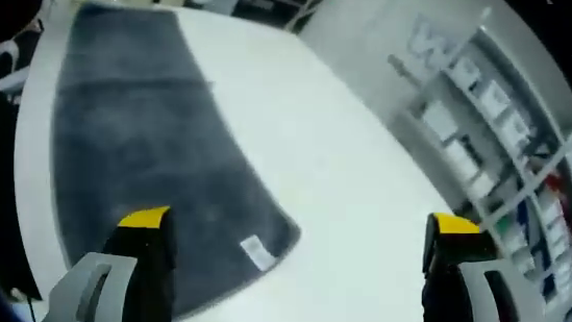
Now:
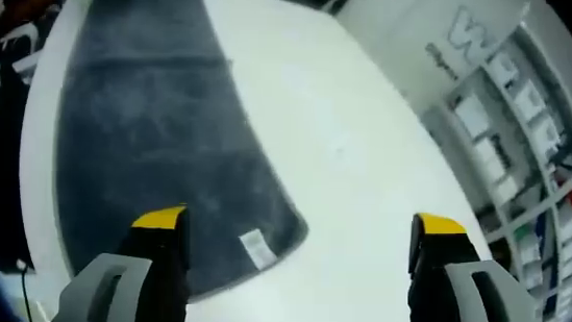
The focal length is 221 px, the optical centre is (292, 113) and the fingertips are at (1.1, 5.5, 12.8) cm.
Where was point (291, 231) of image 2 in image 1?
[284, 235]
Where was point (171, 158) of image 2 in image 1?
[166, 174]
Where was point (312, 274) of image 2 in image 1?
[309, 273]
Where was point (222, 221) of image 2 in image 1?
[220, 229]
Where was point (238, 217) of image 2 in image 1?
[234, 225]
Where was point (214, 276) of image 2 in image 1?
[220, 281]
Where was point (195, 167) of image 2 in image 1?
[189, 181]
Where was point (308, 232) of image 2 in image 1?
[300, 234]
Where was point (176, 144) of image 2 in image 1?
[170, 160]
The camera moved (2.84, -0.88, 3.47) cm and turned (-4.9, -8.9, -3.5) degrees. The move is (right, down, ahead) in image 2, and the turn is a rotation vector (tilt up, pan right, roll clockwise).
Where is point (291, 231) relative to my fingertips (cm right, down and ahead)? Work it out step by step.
Same point in image 1: (284, 235)
Lens distortion: too large to triangulate
Depth ≈ 29.3 cm
Right of the camera ≈ -0.2 cm
Down from the camera ≈ 17.4 cm
Offset = (right, down, depth) − fingertips = (-0.2, 17.4, 29.3) − (1.1, 5.5, 12.8) = (-1.3, 11.9, 16.5) cm
Would the fingertips close on that exact spot? no
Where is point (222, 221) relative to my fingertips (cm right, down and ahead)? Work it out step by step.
Same point in image 1: (220, 229)
Lens distortion: large, but it mostly cancels out here
Without the rotation = (220, 229) rotated by (4.9, 8.9, 3.5) degrees = (253, 199)
Parallax in x = 253 − 222 = 31 px
Pixels from centre = 253 − 292 = -39 px
Depth = (focal length × move right − pixels from centre × move ahead) / parallax = (221 × 2.84 − (-39) × 3.47) / 31 = (627.64 − (-135.33)) / 31 = 762.97 / 31 = 24.6 cm
Right of the camera ≈ -8.9 cm
Down from the camera ≈ 13.6 cm
Offset = (right, down, depth) − fingertips = (-8.9, 13.6, 24.6) − (1.1, 5.5, 12.8) = (-10.0, 8.1, 11.8) cm
Would the fingertips close on that exact spot? no
